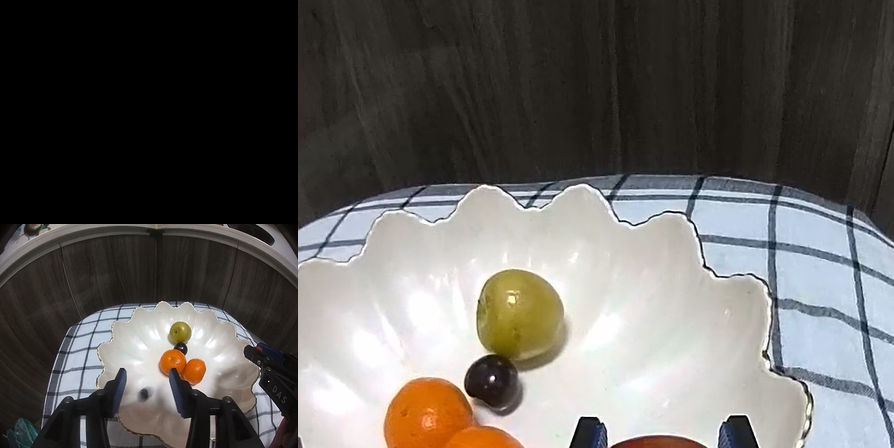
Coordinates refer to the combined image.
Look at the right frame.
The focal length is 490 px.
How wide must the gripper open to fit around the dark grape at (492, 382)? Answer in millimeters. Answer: My estimate is 29 millimeters.
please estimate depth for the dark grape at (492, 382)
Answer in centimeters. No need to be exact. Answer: It's 23 centimeters away.
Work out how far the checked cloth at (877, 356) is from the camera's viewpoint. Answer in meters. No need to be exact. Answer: About 0.27 meters.
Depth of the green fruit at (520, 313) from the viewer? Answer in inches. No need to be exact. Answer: That's 9 inches.
